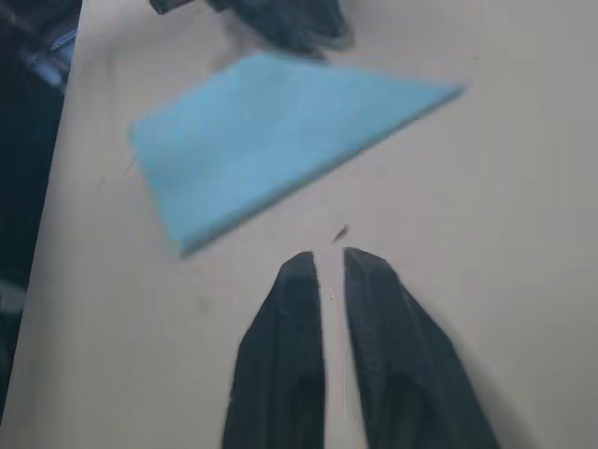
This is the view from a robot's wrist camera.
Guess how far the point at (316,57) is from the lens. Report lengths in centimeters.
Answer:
21.1 centimeters from the camera.
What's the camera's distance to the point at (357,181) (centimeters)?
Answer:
I'd say 15.2 centimeters.
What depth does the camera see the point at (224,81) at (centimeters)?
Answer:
23.2 centimeters, roughly.
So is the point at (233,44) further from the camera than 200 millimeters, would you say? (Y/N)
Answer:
Y
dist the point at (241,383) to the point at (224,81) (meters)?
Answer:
About 0.210 meters, straight-line.
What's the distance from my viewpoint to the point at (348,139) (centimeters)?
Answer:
Its depth is about 16.7 centimeters.
